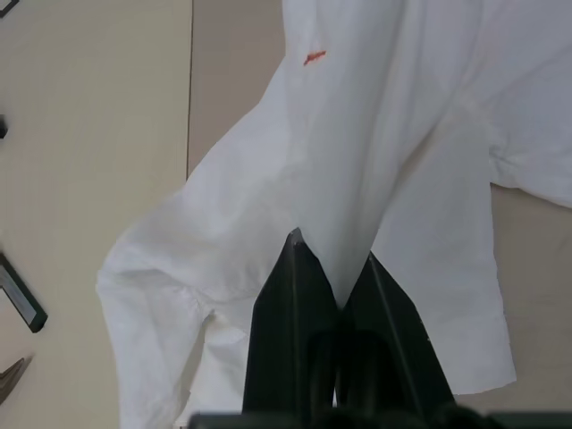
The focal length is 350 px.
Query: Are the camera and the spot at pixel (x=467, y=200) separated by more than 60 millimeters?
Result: Yes
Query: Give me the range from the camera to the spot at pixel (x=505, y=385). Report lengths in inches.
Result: 6 inches
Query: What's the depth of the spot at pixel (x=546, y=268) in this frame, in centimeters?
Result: 15 centimeters
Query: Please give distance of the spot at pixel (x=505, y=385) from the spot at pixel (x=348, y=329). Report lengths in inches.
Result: 5 inches
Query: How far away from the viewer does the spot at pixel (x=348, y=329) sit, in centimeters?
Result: 6 centimeters
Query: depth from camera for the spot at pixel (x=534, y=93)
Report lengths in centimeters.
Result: 16 centimeters
